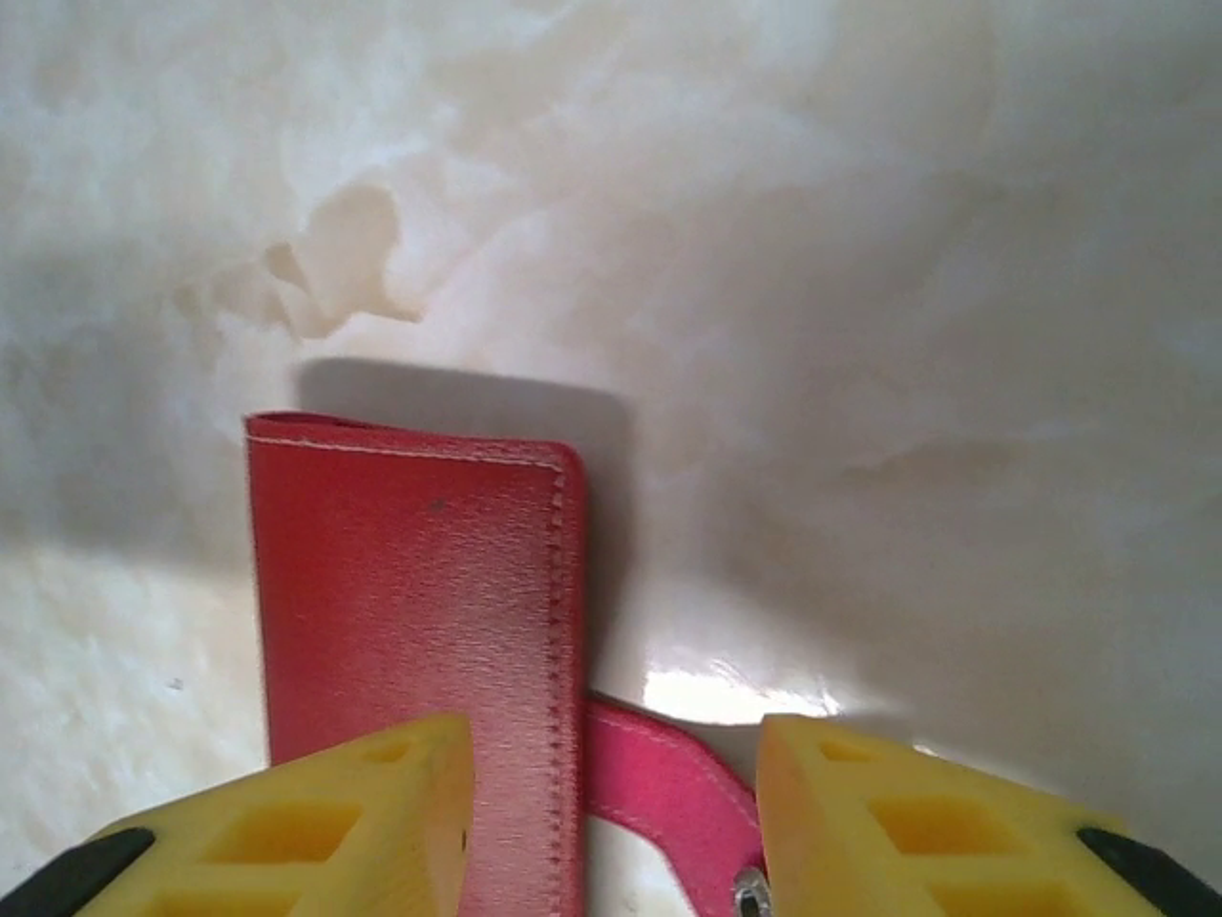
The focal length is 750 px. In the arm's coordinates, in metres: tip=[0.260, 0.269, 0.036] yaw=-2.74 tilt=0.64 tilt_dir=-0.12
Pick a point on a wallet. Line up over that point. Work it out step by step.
Wallet: pixel (422, 554)
Spot straight below the gripper: (709, 673)
Error right in the picture ~ -0.045 m
Error up in the picture ~ 0.016 m
Picture right, in the arm's axes = (cos(yaw), sin(yaw)) = (cos(-2.74), sin(-2.74)) = (-0.920, -0.391)
Picture up, in the arm's axes = (-sin(yaw), cos(yaw)) = (0.391, -0.920)
Move = error right * picture right + error up * picture up = -0.045 * (-0.920, -0.391) + 0.016 * (0.391, -0.920) = (0.048, 0.003) m
Goal = tip + move = (0.260, 0.269) + (0.048, 0.003) = (0.308, 0.272) m
Length of the move = sqrt(0.048**2 + 0.003**2) = 0.048 m
Lined up already (within 0.02 m)? 0.048 >= 0.02, so no
